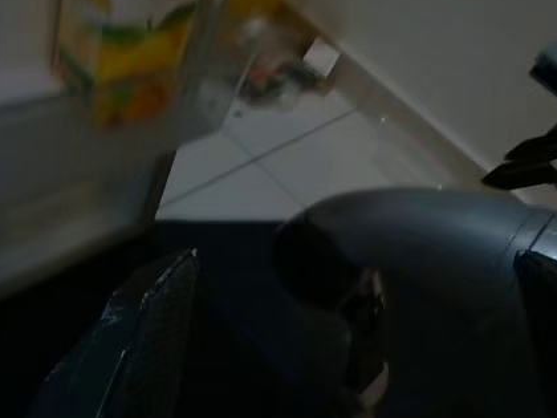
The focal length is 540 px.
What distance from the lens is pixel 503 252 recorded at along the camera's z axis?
0.367m

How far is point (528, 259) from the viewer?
100 mm

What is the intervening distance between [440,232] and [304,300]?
190mm

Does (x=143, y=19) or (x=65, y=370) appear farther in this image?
(x=143, y=19)

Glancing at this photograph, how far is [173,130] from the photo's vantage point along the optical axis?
0.489 m

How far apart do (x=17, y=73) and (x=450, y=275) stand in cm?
36.3

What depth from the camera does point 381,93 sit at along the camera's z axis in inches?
46.61

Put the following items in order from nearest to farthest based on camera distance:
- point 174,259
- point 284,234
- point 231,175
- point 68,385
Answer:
point 68,385 < point 174,259 < point 284,234 < point 231,175

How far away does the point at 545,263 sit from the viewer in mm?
95

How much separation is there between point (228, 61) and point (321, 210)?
0.515 ft

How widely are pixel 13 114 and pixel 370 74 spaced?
0.920 meters

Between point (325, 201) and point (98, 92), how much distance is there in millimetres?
213

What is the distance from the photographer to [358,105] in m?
1.229

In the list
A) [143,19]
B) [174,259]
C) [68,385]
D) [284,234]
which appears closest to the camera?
[68,385]

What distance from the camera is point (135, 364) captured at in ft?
0.253

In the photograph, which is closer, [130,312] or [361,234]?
[130,312]

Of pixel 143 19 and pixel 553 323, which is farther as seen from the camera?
pixel 143 19

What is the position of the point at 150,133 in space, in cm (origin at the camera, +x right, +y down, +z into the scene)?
(-11.1, -6.6, 47.4)

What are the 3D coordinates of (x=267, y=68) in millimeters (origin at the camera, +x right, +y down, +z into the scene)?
(-22, -289, 1099)

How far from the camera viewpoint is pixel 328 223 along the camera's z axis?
1.579 ft

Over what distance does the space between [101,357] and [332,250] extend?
16.43 inches

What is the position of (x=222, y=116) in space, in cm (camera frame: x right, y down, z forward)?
(-5.3, -8.9, 51.4)

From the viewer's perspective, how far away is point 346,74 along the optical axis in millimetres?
1214
